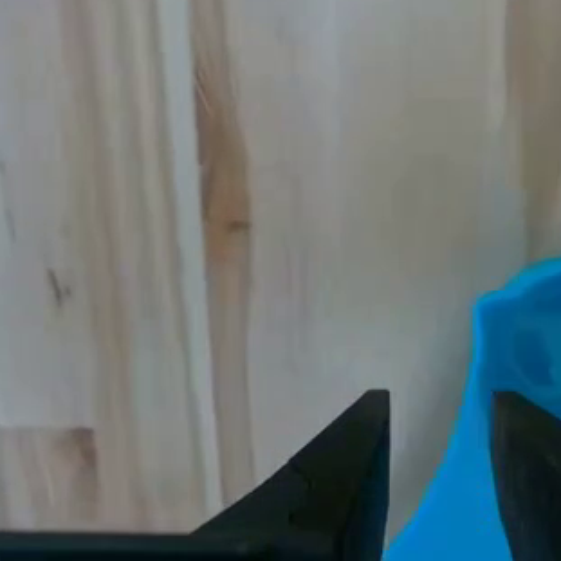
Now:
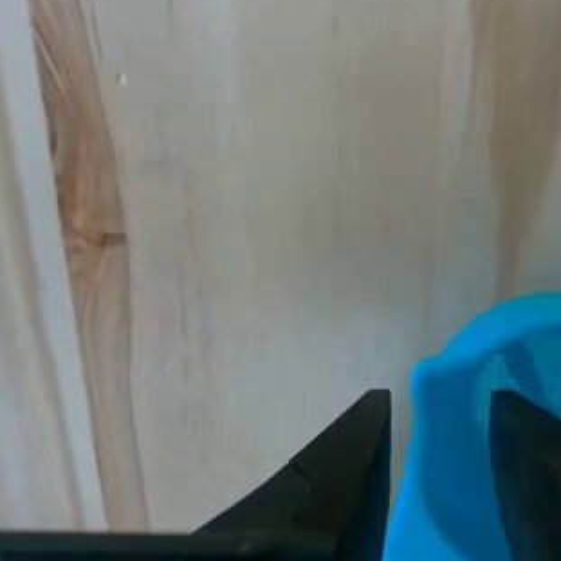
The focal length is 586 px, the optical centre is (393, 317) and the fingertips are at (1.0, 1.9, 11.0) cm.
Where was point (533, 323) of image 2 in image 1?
[557, 268]
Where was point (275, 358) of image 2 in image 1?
[358, 317]
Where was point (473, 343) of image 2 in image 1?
[517, 286]
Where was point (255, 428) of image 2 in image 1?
[341, 375]
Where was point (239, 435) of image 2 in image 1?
[328, 381]
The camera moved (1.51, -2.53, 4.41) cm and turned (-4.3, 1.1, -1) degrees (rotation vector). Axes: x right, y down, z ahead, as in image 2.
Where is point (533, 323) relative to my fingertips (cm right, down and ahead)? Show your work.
Match in image 1: (557, 268)
Lens distortion: small
Corrected for the turn = (557, 268) rotated by (4.3, -1.1, 1) degrees = (548, 227)
Shift in y = 227 − 323 = -96 px
Pixels from centre = 227 − 317 = -90 px
Depth = (focal length × move down − pixels from centre × move ahead) / shift = (586 × (-2.53) − (-90) × 4.41) / (-96) = (-1482.58 − (-396.9)) / (-96) = -1085.68 / (-96) = 11.3 cm
Right of the camera = (x − centre x) × depth / focal length = (533 − 393) × 11.3 / 586 = 2.7 cm
Down from the camera = (y − centre y) × depth / focal length = (323 − 317) × 11.3 / 586 = 0.1 cm
Offset = (right, down, depth) − fingertips = (2.7, 0.1, 11.3) − (1.0, 1.9, 11.0) = (1.7, -1.8, 0.3) cm
Between the fingers? maybe
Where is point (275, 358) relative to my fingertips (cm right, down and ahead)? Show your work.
Match in image 1: (358, 317)
Lens distortion: small
Corrected for the turn = (358, 317) rotated by (4.3, -1.1, 1) degrees = (347, 272)
Shift in y = 272 − 358 = -86 px
Pixels from centre = 272 − 317 = -45 px
Depth = (focal length × move down − pixels from centre × move ahead) / shift = (586 × (-2.53) − (-45) × 4.41) / (-86) = (-1482.58 − (-198.45)) / (-86) = -1284.13 / (-86) = 14.9 cm
Right of the camera = (x − centre x) × depth / focal length = (275 − 393) × 14.9 / 586 = -3.0 cm
Down from the camera = (y − centre y) × depth / focal length = (358 − 317) × 14.9 / 586 = 1.0 cm
Offset = (right, down, depth) − fingertips = (-3.0, 1.0, 14.9) − (1.0, 1.9, 11.0) = (-4.0, -0.9, 3.9) cm
Between the fingers? no
